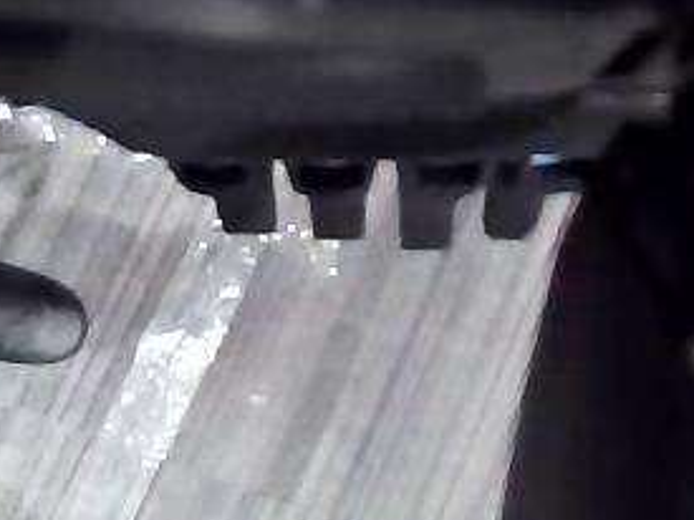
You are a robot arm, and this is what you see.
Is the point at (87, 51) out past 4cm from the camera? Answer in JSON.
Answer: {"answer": true}
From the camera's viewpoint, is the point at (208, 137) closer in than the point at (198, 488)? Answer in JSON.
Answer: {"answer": true}
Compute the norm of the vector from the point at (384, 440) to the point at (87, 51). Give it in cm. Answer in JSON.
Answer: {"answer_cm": 64.4}
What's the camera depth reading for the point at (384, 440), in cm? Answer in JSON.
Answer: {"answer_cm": 67.1}
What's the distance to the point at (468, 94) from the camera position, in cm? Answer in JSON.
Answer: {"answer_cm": 5.4}
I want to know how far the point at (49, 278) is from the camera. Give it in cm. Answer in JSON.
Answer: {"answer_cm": 56.3}
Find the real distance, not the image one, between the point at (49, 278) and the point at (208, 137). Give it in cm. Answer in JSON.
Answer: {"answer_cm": 53.8}
